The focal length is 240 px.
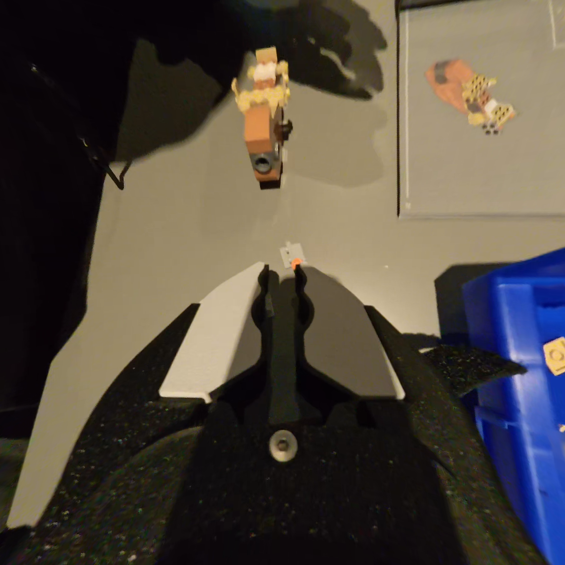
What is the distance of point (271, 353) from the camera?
16.7cm

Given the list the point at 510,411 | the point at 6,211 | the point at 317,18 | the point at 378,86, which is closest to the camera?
the point at 510,411

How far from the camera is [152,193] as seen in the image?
213 mm

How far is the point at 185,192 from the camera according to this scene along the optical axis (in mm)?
207

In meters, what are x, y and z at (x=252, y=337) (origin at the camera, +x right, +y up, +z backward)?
(-0.010, -0.019, -0.080)

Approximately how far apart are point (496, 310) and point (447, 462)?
8.5 centimetres

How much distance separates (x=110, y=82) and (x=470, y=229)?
33.7cm

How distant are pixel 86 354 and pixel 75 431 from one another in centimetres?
5.6

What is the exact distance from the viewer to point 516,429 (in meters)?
0.096

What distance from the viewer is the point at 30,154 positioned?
166 millimetres

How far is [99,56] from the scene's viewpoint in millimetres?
213

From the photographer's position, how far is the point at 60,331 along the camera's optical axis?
7.87 inches

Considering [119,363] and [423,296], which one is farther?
[119,363]

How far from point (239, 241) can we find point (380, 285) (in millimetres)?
111

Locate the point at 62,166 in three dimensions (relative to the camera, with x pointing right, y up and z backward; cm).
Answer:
(-17.5, 9.3, -18.9)

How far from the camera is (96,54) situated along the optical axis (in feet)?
0.690

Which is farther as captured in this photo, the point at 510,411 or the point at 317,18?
the point at 317,18

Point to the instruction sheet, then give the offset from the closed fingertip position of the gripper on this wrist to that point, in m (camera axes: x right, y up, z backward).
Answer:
[473,153], offset (0.135, 0.082, -0.024)
